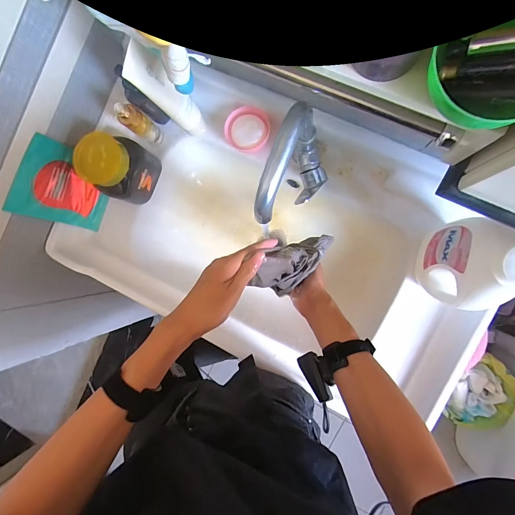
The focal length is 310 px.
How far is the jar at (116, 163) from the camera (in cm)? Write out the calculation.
Endpoints: (73, 150), (157, 183)
Physical span ≈ 17.4 cm
Span in pixels = √((157 − 73)² + (183 − 150)²) = 90 px
Depth = focal length × physical span / span in pixels = 310 × 17.4 / 90 = 59.9 cm
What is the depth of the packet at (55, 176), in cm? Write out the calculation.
Endpoints: (17, 170), (107, 203)
Physical span ≈ 19.1 cm
Span in pixels = √((107 − 17)² + (203 − 170)²) = 96 px
Depth = focal length × physical span / span in pixels = 310 × 19.1 / 96 = 61.7 cm
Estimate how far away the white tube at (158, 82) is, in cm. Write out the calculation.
Endpoints: (125, 55), (207, 127)
Physical span ≈ 18.7 cm
Span in pixels = √((207 − 125)² + (127 − 55)²) = 109 px
Depth = focal length × physical span / span in pixels = 310 × 18.7 / 109 = 53.2 cm
